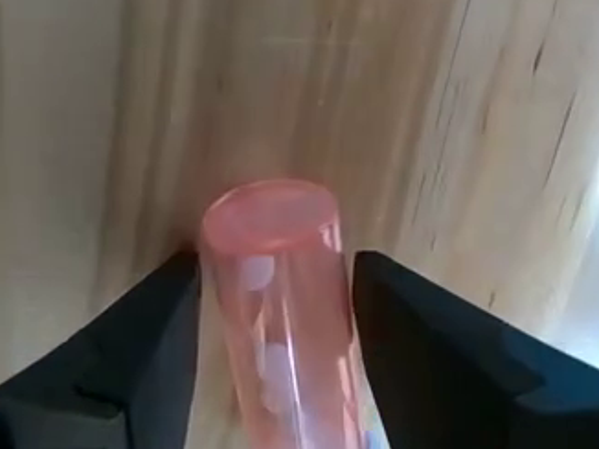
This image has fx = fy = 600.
Give the end-effector-frame move to the pink bottle, all three parts. Reply in plain English. For the jaws to reach the pink bottle, they need to travel 0.3 cm to the left, 1.0 cm up and 1.4 cm back.
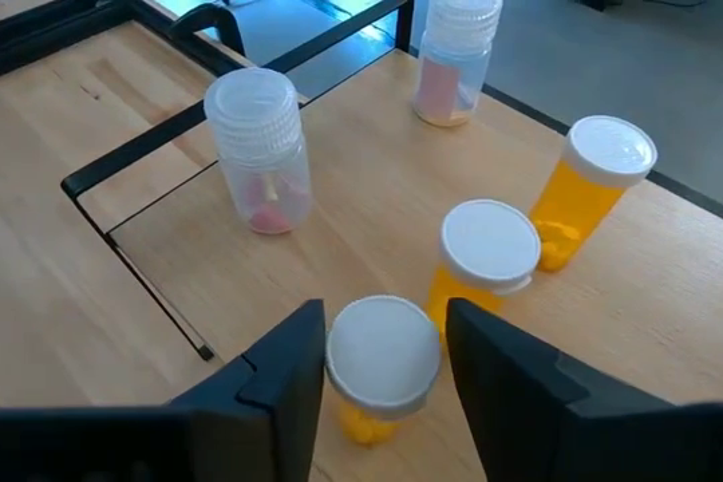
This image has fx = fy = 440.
Give the end-effector-frame move to the translucent glossy orange plastic bottle at column 490, row 240, all three parts. Reply in plain English. For the jaws to reach the translucent glossy orange plastic bottle at column 490, row 240, they need to travel 2.5 cm to the right, 1.6 cm up and 1.0 cm forward.
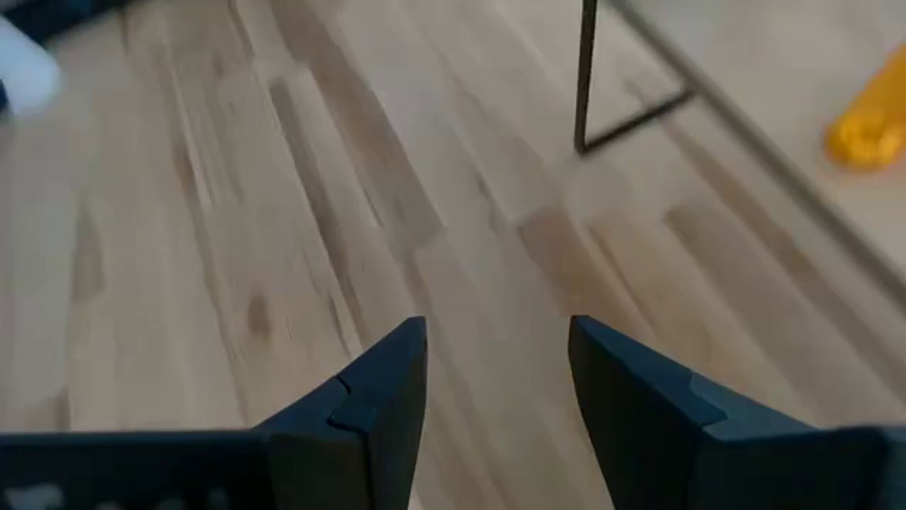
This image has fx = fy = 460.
Give the end-effector-frame move to the orange bottle, all three parts. Reply in plain English. For the jaws to reach the orange bottle, they need to travel 12.3 cm to the right, 4.0 cm up and 5.9 cm forward.
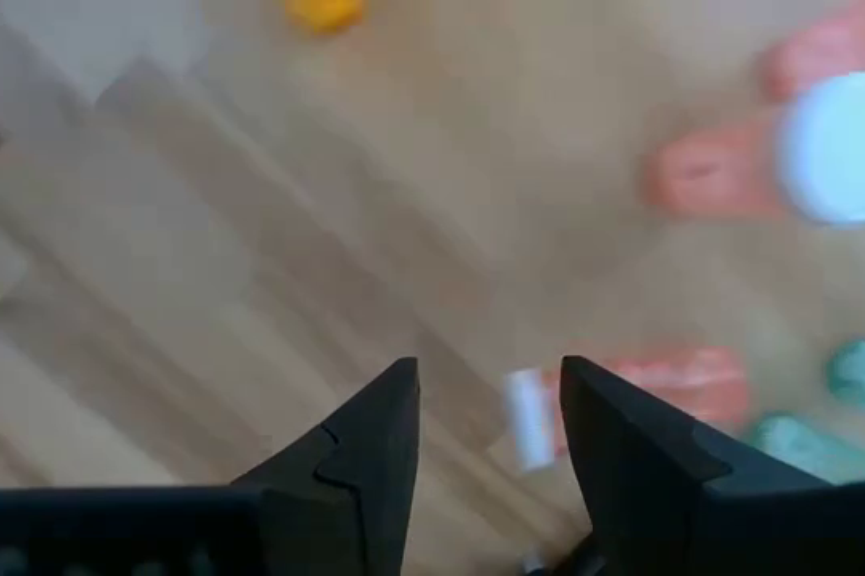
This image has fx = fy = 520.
Give the end-effector-frame move to the white cap at column 860, row 146, all three parts. Reply in plain English. For the jaws to reach the white cap at column 860, row 146, they need to travel 6.0 cm to the right, 4.8 cm up and 0.4 cm back.
